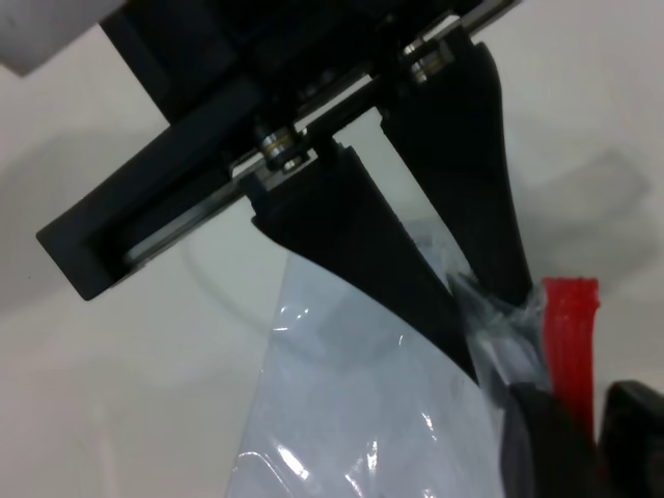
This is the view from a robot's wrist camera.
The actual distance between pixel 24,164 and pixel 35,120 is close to 33mm.
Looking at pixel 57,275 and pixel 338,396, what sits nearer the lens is pixel 338,396.
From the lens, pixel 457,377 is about 270mm away.
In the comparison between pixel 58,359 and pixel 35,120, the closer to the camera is pixel 58,359.
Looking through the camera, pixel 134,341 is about 340mm away.
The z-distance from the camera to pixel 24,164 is 424mm.
